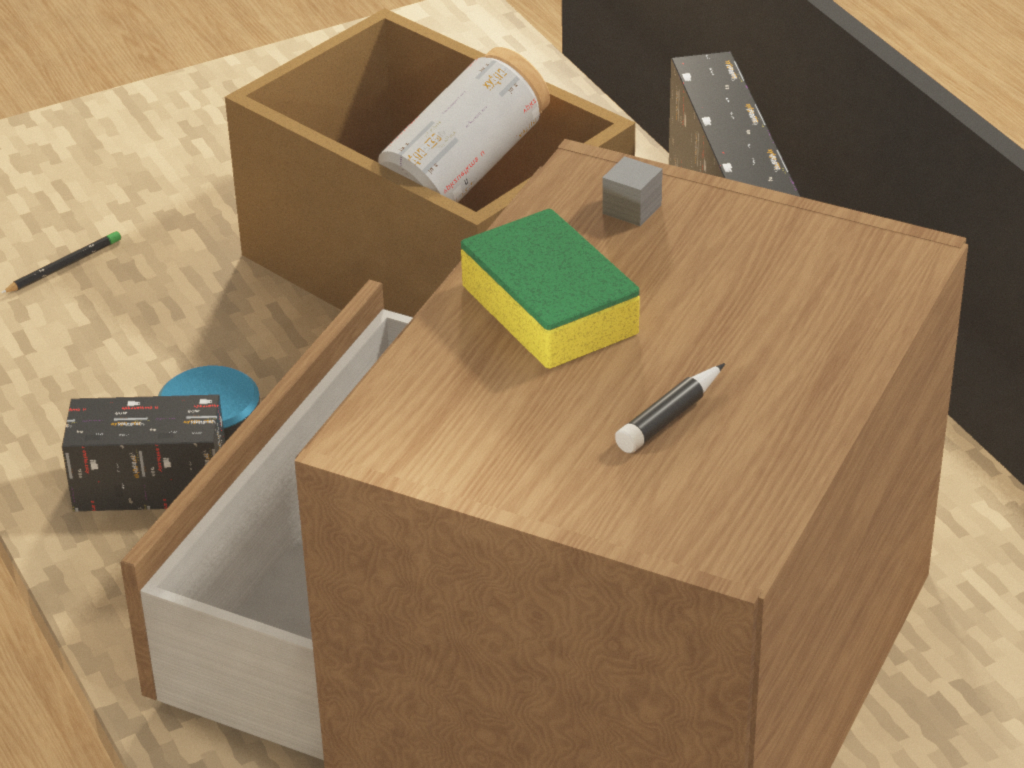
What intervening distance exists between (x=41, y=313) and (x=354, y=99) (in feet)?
1.137

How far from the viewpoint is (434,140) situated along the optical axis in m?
2.026

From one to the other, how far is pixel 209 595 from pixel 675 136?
62.2 cm

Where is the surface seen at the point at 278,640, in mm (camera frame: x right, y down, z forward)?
(-160, 176, 1678)

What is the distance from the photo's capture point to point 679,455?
60.06 inches

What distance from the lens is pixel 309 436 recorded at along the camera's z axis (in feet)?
6.183

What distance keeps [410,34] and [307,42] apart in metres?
0.337

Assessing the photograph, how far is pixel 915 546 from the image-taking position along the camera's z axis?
1811mm

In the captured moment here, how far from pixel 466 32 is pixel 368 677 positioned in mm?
1078

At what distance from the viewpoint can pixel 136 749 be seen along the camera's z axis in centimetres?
176.5

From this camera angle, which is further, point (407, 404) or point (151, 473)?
point (151, 473)

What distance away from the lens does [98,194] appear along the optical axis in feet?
7.616

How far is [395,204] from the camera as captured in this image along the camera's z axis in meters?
2.037

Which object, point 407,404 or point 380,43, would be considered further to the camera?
point 380,43

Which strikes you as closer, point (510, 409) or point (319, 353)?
point (510, 409)

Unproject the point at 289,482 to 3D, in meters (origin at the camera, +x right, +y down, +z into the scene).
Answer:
(-0.171, 0.076, 1.874)

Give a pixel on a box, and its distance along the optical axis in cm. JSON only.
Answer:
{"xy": [138, 449], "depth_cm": 192.7}

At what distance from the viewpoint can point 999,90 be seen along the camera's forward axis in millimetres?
4072

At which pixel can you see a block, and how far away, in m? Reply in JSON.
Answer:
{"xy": [632, 191], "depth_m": 1.705}
